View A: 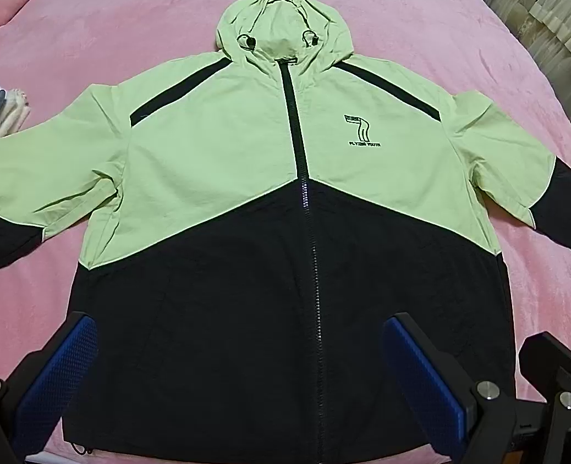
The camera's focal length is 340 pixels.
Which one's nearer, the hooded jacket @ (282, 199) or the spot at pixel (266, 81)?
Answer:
the hooded jacket @ (282, 199)
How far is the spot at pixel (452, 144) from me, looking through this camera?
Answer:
488 millimetres
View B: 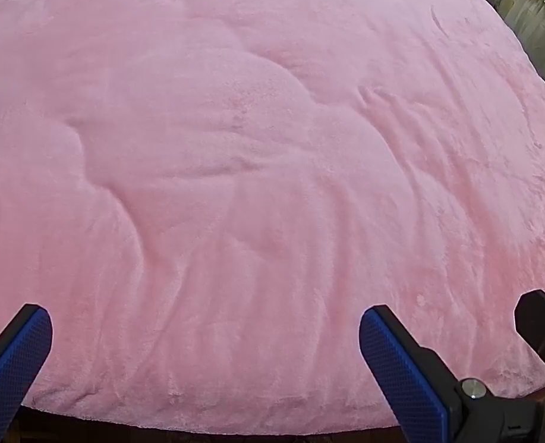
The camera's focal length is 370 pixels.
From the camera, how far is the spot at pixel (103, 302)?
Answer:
388 millimetres
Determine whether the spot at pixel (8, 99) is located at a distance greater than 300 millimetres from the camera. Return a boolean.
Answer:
true
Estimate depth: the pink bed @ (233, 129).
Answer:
504 millimetres
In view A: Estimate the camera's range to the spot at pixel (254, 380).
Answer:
341 millimetres
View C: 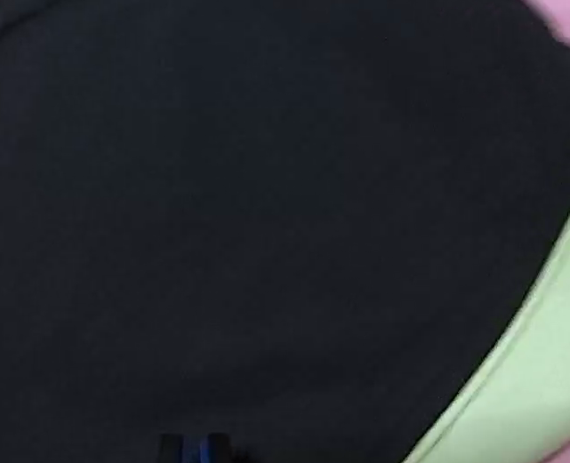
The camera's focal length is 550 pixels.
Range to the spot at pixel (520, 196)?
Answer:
149 millimetres
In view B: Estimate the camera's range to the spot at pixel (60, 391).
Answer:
354 millimetres
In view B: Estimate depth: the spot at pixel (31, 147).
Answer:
478 millimetres
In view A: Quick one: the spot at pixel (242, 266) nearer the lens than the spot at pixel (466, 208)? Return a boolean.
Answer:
true
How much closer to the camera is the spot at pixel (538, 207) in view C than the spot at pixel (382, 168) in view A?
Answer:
319 millimetres
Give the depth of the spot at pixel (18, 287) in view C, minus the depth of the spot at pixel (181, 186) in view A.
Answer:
-265 millimetres
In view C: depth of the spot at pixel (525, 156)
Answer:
154 millimetres
